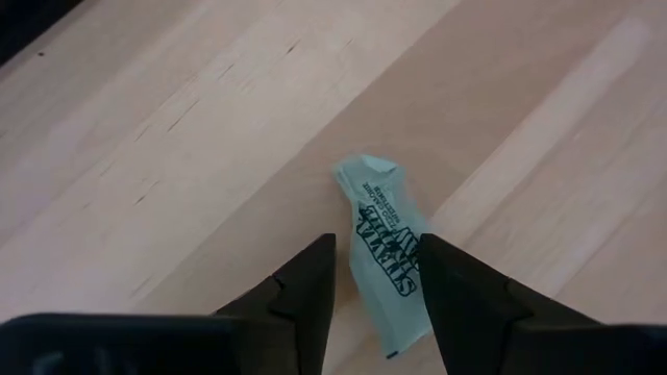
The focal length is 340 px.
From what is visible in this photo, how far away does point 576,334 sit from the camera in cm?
4.1

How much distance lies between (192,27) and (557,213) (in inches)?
5.24

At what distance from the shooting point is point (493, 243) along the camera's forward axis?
104mm

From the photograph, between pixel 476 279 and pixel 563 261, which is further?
pixel 563 261

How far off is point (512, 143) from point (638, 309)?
6.3 cm

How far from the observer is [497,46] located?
11.3 centimetres

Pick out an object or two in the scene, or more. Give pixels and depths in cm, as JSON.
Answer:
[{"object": "pale green Stevia packet", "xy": [385, 234], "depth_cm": 9.8}]

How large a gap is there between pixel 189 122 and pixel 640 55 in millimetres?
153

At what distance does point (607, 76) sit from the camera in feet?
0.37

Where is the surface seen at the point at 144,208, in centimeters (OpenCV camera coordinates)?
(-5.9, 0.5, 10.3)

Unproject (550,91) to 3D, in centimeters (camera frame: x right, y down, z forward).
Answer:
(7.1, -3.3, 11.1)

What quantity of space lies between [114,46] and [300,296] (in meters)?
0.10

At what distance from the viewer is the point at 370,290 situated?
3.84 inches

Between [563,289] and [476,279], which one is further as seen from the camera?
[563,289]

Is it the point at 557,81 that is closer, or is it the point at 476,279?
the point at 476,279

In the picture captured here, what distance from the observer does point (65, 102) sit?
0.11 metres

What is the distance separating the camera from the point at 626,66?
11.3 centimetres

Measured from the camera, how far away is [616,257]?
0.10m
